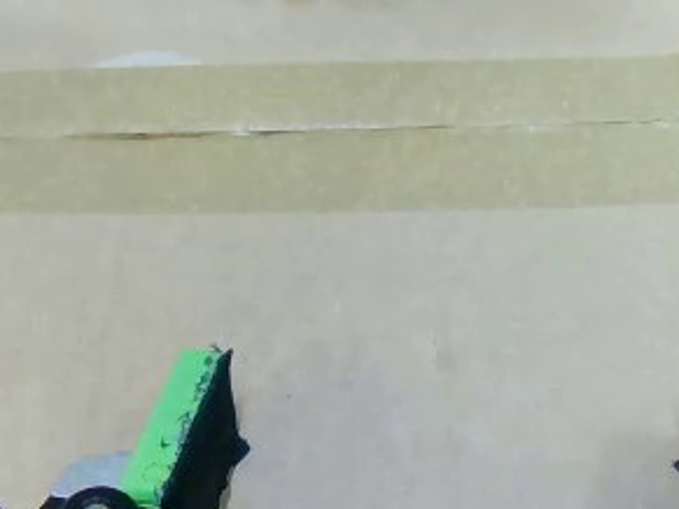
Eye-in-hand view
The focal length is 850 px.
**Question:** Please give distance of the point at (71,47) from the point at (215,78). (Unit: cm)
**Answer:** 4.7 cm

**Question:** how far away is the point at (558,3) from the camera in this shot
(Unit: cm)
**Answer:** 21.7 cm

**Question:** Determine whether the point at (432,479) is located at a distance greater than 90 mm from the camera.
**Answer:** yep

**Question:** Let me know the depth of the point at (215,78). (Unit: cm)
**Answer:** 21.3 cm

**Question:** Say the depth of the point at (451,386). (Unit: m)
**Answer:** 0.160 m

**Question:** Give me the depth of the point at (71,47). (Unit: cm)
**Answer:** 22.5 cm

